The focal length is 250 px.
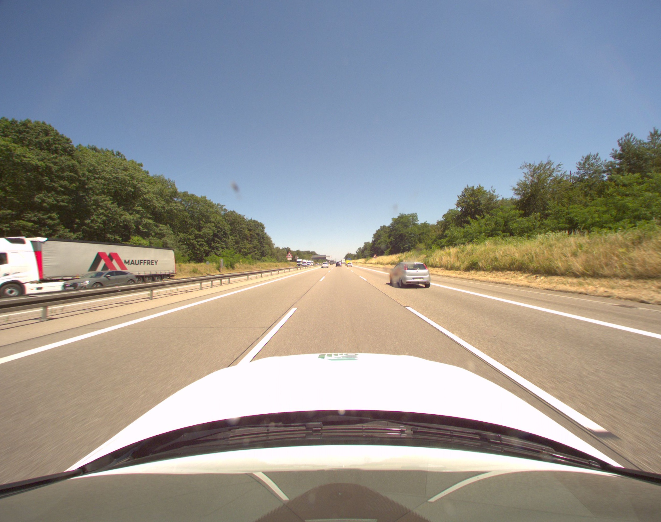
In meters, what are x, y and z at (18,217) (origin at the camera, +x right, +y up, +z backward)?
(-47.89, 6.28, -37.39)

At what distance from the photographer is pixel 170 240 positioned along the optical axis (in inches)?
2158

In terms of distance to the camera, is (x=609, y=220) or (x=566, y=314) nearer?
(x=566, y=314)

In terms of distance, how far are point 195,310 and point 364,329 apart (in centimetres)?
582

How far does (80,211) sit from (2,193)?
8444 mm

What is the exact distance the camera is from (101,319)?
690cm

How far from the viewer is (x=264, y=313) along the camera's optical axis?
7.29 metres

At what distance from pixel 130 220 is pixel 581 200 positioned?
234 feet

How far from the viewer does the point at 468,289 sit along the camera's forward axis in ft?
41.0

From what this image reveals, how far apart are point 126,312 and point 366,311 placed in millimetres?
7699

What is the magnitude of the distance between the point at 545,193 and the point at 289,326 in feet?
158

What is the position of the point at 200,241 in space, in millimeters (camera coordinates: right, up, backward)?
(-40112, 5318, -73645)

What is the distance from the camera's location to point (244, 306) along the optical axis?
335 inches

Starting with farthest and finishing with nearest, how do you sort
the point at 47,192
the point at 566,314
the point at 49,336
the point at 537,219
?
the point at 47,192 > the point at 537,219 > the point at 566,314 > the point at 49,336

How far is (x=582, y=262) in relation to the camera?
1263 cm

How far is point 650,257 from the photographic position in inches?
395

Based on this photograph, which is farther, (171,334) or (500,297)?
(500,297)

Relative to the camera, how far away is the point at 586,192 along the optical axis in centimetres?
3412

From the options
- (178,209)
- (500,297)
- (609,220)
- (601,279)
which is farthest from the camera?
(178,209)

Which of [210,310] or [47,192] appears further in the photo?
[47,192]

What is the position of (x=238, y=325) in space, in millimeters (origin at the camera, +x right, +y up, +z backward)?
(-2328, -1578, -5969)

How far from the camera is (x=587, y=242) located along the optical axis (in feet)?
44.8

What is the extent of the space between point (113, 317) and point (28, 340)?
2069mm
